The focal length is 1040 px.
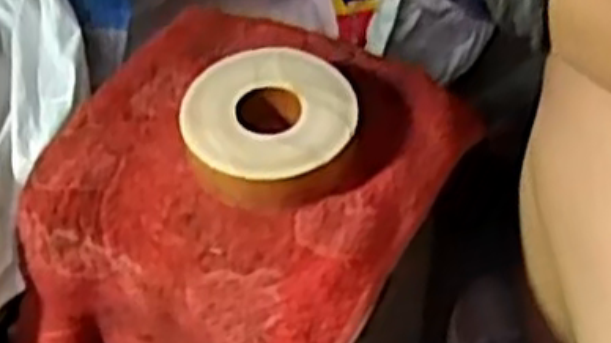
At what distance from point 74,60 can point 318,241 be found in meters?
0.212

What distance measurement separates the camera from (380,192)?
592mm

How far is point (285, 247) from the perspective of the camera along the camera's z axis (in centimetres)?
57.1

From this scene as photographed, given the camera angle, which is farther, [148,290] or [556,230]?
[556,230]

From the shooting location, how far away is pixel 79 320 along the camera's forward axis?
2.026 ft

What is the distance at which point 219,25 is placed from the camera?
68.4 centimetres

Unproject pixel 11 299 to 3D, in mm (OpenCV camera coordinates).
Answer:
(-187, 82, 652)

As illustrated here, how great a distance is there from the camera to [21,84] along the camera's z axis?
2.203 feet

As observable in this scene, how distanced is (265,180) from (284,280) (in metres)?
0.056

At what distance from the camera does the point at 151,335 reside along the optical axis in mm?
608

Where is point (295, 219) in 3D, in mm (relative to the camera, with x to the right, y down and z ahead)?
(-6, 27, 579)

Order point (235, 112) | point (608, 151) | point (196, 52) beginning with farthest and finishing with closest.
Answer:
point (196, 52) > point (235, 112) > point (608, 151)

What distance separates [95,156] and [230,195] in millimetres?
93

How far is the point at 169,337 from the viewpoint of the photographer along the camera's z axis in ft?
1.984

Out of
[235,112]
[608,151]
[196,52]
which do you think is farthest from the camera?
[196,52]

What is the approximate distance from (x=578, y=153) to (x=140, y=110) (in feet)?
0.857

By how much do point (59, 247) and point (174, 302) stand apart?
77 millimetres

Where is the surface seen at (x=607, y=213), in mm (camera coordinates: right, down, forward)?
(161, 23, 572)

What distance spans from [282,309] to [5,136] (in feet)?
0.723

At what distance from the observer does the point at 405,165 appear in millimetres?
601

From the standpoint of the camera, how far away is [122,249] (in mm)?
571

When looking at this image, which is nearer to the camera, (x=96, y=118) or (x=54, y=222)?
(x=54, y=222)
